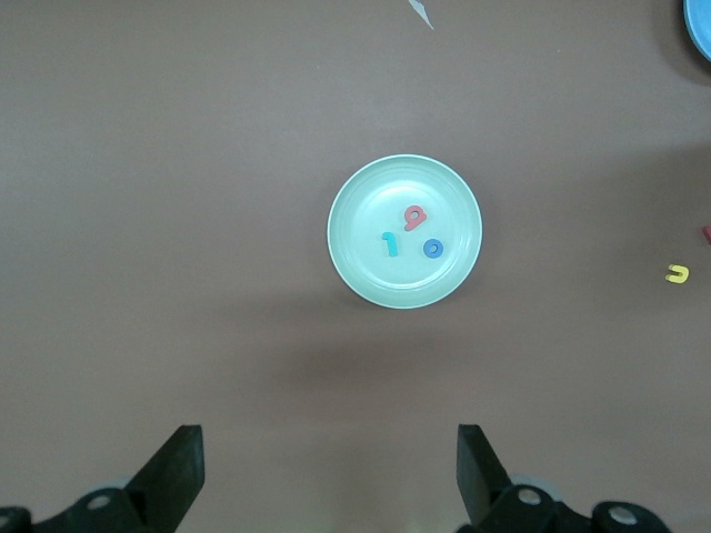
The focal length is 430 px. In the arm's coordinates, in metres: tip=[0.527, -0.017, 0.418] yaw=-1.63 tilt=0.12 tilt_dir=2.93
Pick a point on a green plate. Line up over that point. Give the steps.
Green plate: at (361, 188)
Spot straight below the gripper: (356, 255)
Offset right in the picture ≈ 0.008 m
Offset up in the picture ≈ 0.087 m
Picture right, in the arm's axes = (cos(yaw), sin(yaw)) = (cos(-1.63), sin(-1.63)) = (-0.059, -0.998)
Picture up, in the arm's axes = (-sin(yaw), cos(yaw)) = (0.998, -0.059)
Move = offset right × picture right + offset up × picture up = 0.008 × (-0.059, -0.998) + 0.087 × (0.998, -0.059) = (0.086, -0.013) m
Target = tip + move = (0.527, -0.017) + (0.086, -0.013) = (0.613, -0.030) m
Distance to move = √(0.086² + (-0.013)²) = 0.087 m
Lined up before moving (within 0.02 m)? 0.087 ≥ 0.02, so no
